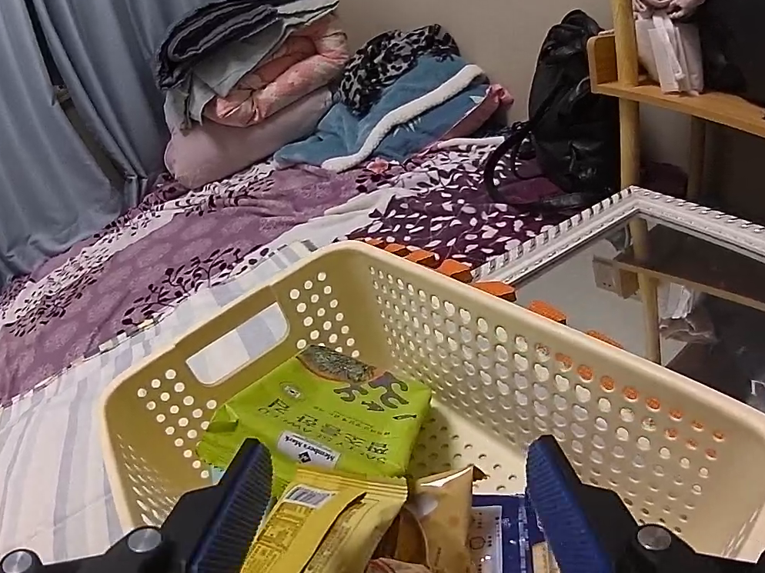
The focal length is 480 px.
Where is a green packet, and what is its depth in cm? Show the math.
Pixel: (325, 410)
Edge pixels: (233, 397), (409, 462)
Span in pixels = sqrt((409 - 233)**2 + (462 - 397)**2) = 188 px
Actual span ~ 8.2 cm
Depth = focal length * actual span / span in pixels = 480 * 8.2 / 188 = 20.9 cm
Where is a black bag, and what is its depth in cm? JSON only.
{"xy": [569, 135], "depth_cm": 68.9}
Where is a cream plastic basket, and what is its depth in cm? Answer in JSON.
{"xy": [698, 461], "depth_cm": 14.9}
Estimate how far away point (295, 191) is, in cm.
102.0
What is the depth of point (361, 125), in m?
1.135
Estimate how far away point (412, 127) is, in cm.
107.4
